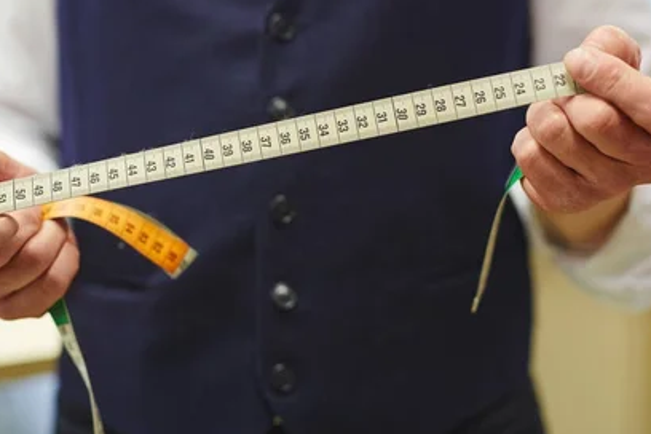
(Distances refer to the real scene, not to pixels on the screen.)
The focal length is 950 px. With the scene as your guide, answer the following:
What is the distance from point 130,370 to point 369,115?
307 mm

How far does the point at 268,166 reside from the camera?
0.72 meters

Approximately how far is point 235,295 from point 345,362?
10cm

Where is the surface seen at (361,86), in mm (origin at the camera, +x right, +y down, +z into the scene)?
(27, -99, 722)

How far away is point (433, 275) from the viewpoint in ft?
2.51

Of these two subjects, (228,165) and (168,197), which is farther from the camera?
(168,197)

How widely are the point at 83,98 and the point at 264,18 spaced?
172mm

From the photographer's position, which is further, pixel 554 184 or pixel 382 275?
pixel 382 275

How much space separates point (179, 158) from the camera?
62 centimetres

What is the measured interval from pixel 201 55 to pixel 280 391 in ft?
0.88

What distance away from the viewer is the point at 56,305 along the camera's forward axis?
2.33 ft

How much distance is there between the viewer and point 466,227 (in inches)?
30.3

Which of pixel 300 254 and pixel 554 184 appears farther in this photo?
pixel 300 254

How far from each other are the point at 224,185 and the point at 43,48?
0.23 m

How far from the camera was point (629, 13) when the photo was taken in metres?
0.76

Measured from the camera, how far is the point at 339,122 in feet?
2.01

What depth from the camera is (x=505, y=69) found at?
767 millimetres

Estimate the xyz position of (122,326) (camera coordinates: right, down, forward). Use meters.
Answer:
(-0.16, 0.09, 0.76)

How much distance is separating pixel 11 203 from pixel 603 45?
39 centimetres

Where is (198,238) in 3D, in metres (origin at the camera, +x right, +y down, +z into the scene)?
(-0.10, 0.02, 0.74)

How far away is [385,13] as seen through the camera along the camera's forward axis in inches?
28.3
